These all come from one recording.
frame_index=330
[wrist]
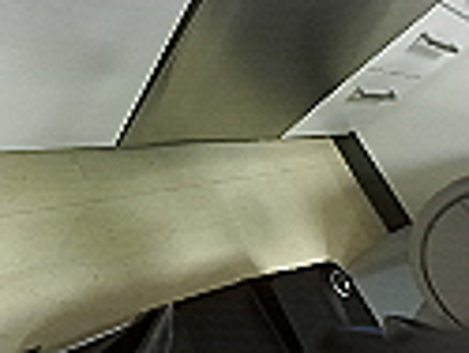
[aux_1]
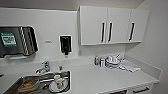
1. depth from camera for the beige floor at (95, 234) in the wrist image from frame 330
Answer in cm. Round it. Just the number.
81
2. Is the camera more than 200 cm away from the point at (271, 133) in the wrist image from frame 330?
no
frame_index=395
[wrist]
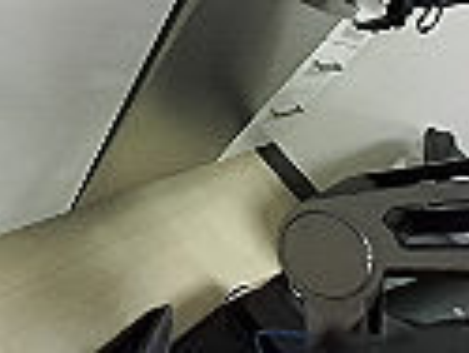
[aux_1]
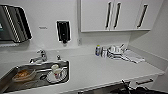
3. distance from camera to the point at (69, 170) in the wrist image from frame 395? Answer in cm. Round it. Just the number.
72
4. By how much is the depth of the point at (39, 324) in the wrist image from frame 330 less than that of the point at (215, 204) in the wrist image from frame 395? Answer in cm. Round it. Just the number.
71
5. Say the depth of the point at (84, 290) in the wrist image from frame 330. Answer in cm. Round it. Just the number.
73
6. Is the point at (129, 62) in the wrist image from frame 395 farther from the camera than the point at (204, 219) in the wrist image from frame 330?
no
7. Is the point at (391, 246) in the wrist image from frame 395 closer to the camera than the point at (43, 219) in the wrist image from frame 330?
yes
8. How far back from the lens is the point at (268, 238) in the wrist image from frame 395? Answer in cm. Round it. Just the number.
142
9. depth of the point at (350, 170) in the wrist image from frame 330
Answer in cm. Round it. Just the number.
163
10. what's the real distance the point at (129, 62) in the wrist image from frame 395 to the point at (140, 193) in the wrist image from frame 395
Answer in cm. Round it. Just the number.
68
